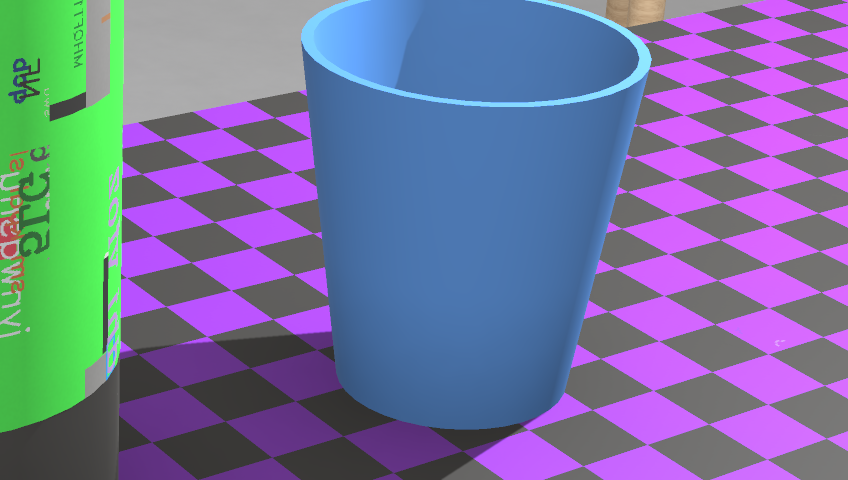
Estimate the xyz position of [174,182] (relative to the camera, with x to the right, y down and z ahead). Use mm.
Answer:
(-77, -18, 715)

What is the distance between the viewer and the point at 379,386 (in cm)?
58.2

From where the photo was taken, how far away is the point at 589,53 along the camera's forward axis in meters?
0.598

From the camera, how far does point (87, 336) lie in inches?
19.46

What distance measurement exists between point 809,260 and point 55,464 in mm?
277

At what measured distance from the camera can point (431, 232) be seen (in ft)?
1.809

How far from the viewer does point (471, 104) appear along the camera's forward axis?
0.533m

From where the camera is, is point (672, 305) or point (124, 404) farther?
point (672, 305)

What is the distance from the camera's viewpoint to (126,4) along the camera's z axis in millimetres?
2818

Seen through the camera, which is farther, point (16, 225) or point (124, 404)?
point (124, 404)

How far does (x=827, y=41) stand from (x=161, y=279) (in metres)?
0.334

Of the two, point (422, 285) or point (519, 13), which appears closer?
point (422, 285)

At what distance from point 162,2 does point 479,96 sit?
225.8cm

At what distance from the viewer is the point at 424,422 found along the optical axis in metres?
0.581

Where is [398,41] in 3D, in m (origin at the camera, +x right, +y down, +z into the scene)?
(-0.007, -0.052, 0.606)

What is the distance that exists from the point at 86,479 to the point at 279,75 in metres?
2.131

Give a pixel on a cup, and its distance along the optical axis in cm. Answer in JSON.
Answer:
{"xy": [465, 195], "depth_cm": 54.5}

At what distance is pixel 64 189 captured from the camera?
1.553 ft
